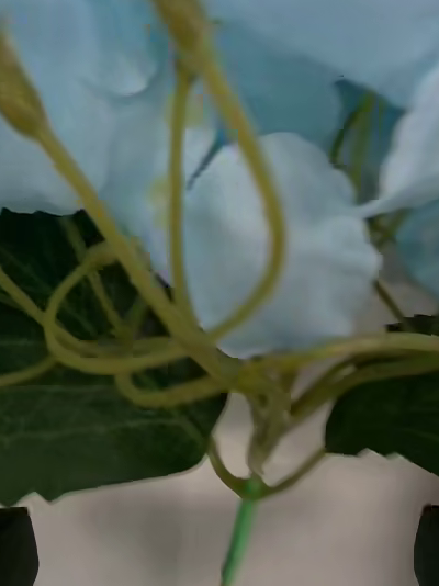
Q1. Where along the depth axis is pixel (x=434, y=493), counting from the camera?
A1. 14 cm

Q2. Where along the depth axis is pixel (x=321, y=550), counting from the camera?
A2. 14 cm

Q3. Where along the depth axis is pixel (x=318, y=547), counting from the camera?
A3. 14 cm

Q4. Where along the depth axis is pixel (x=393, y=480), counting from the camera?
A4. 13 cm

